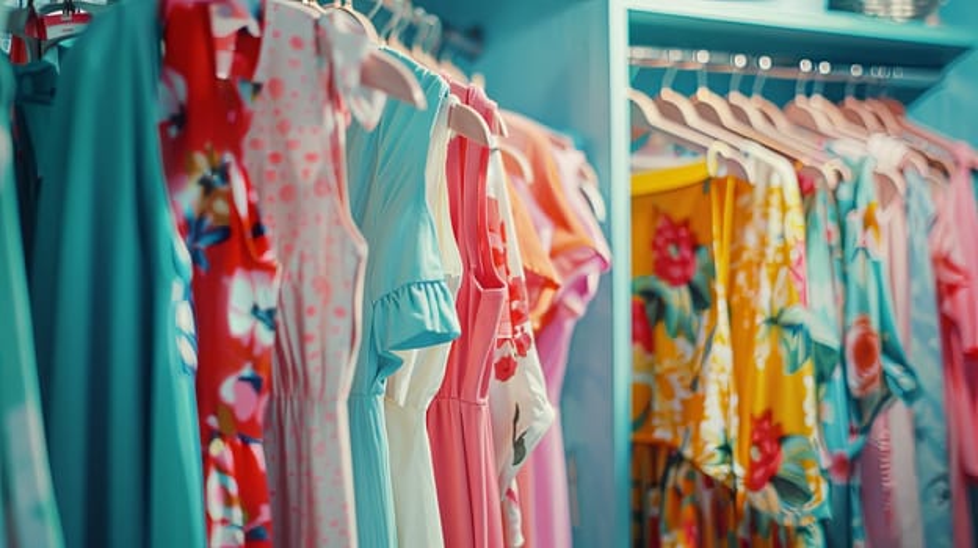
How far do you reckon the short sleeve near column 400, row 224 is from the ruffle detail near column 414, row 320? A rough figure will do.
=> Approximately 12 centimetres
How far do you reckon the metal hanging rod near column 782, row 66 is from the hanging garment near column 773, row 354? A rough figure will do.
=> Approximately 69 centimetres
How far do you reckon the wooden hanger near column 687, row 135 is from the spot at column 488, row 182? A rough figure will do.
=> Approximately 56 centimetres
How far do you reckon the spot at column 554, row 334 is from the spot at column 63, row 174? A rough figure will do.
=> Approximately 85 centimetres
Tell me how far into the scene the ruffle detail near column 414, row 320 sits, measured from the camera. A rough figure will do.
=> Approximately 171 centimetres
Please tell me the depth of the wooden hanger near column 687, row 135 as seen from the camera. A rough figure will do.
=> Approximately 235 centimetres
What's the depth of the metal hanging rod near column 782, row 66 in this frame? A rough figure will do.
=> Approximately 270 centimetres
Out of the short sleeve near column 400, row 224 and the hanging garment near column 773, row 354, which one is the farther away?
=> The hanging garment
